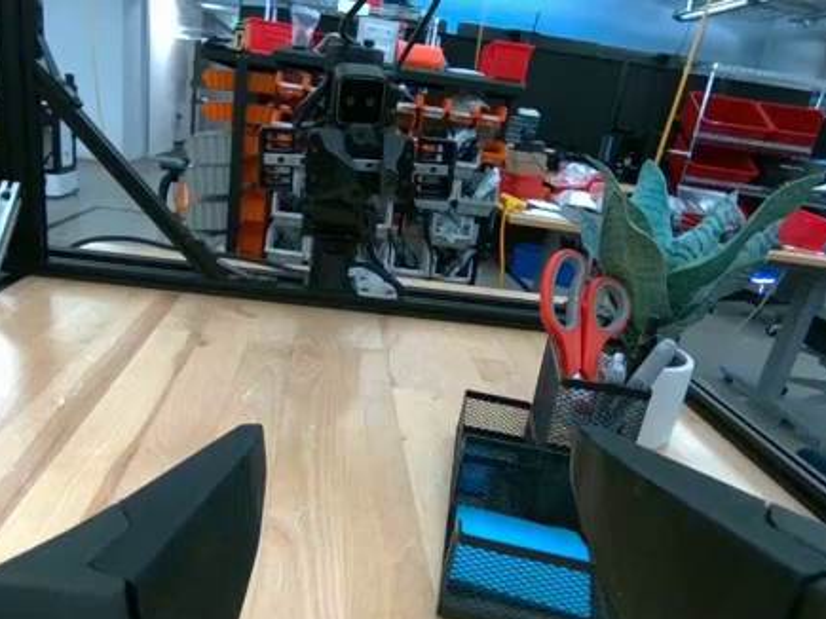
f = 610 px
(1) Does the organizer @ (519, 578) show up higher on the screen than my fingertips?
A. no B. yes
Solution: A. no
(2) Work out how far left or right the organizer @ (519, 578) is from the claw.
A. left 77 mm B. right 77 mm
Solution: B. right 77 mm
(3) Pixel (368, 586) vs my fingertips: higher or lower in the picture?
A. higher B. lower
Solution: B. lower
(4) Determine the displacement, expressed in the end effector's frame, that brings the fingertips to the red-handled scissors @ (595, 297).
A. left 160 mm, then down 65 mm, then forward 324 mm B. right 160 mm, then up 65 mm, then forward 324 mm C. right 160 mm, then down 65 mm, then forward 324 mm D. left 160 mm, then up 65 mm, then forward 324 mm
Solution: C. right 160 mm, then down 65 mm, then forward 324 mm
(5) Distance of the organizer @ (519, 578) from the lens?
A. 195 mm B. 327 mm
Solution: B. 327 mm
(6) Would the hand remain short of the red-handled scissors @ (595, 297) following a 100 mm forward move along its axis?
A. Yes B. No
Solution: A. Yes
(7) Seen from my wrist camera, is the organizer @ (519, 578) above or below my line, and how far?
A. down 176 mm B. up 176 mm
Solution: A. down 176 mm
